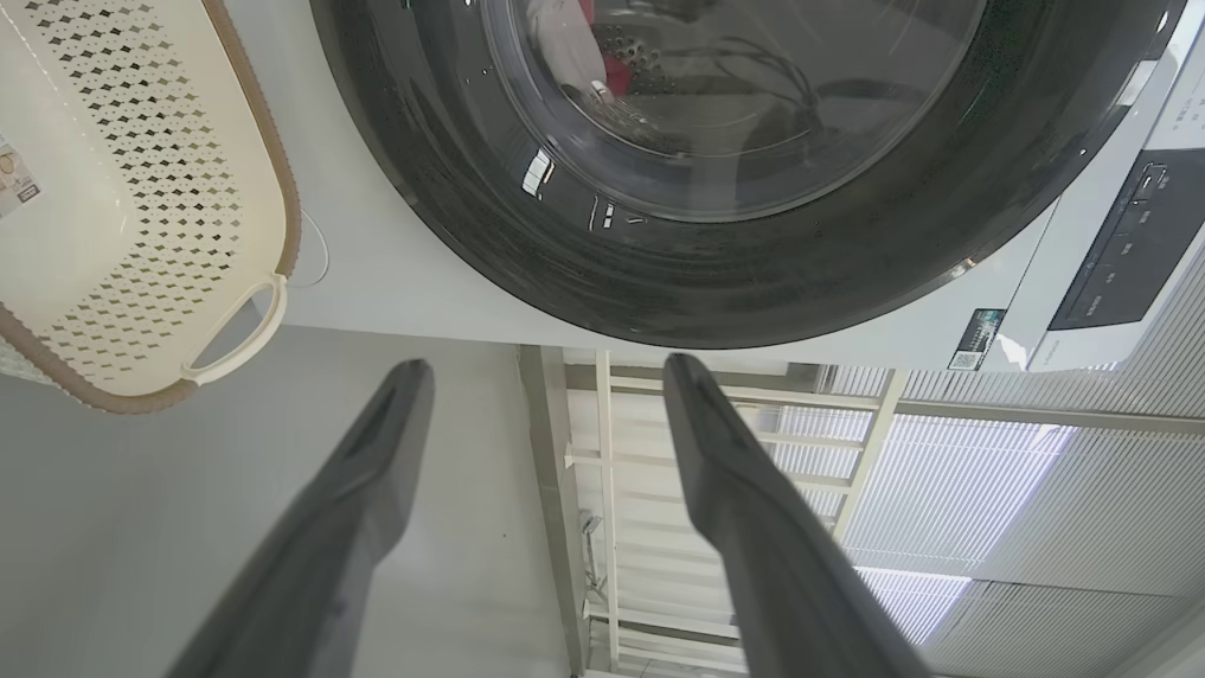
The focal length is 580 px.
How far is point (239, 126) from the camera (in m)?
0.43
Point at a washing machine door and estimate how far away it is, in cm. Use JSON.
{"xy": [424, 155], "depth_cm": 38.9}
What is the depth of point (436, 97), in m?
0.38
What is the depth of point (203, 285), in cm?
43.2
